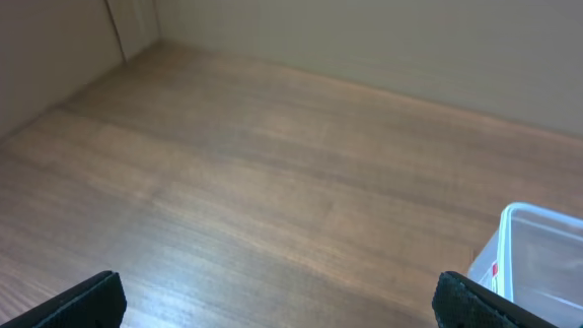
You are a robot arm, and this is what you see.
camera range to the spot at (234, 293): 316 mm
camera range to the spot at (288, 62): 633 mm
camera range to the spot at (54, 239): 347 mm
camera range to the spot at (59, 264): 326 mm
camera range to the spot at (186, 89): 569 mm
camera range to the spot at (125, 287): 312 mm
